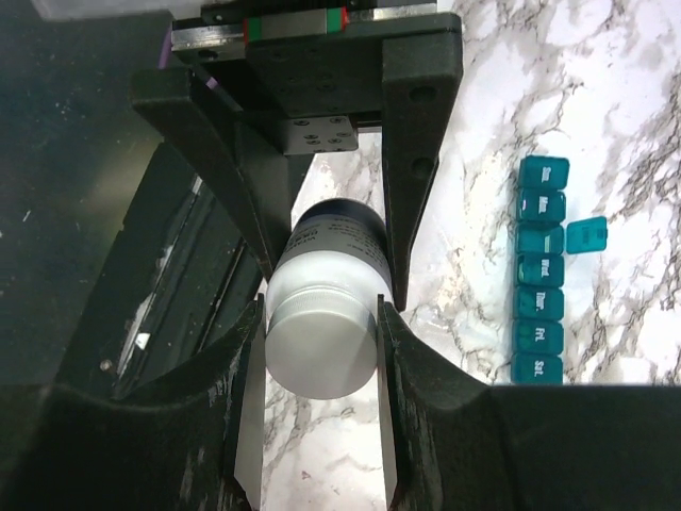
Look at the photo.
the cap at (321, 352) depth: 5 inches
pixel (612, 118) depth: 16 inches
pixel (277, 146) depth: 8 inches
pixel (528, 243) depth: 15 inches
